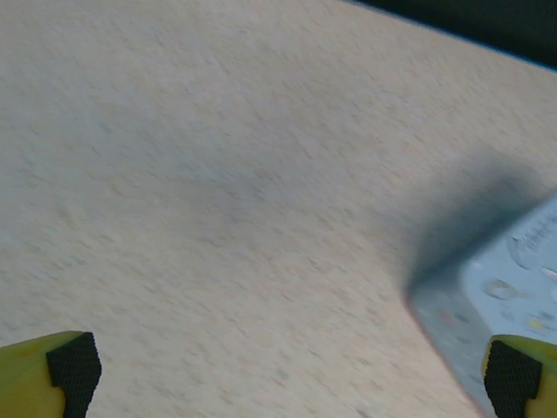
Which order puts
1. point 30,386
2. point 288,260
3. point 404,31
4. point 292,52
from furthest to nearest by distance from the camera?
point 404,31, point 292,52, point 288,260, point 30,386

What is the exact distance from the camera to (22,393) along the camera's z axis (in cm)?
7.0

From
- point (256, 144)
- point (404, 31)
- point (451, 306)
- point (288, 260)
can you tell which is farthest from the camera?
point (404, 31)

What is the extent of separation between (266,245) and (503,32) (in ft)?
1.396

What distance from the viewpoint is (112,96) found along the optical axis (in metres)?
0.328

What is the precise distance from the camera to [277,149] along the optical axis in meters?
0.345

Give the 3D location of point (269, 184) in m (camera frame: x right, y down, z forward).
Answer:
(-0.007, -0.021, 0.329)

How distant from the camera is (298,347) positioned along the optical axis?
0.281 metres

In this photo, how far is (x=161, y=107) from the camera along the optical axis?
0.335m

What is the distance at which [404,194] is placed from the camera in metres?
0.357

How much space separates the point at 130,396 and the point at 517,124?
1.513 feet

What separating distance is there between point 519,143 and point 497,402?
413 mm

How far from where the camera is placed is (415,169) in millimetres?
372

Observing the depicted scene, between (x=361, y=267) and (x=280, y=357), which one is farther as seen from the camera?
(x=361, y=267)

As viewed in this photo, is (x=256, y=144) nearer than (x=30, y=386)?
No

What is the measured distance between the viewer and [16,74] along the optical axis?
317mm

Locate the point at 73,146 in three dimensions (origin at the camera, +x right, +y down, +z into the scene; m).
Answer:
(-0.158, -0.049, 0.303)

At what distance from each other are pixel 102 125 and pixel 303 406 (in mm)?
262

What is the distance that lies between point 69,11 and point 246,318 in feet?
1.035

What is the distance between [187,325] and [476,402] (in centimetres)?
22.6

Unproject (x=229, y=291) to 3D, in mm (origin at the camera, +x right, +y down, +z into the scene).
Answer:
(-35, 60, 285)

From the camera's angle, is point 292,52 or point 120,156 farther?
point 292,52

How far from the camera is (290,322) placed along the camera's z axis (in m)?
0.286
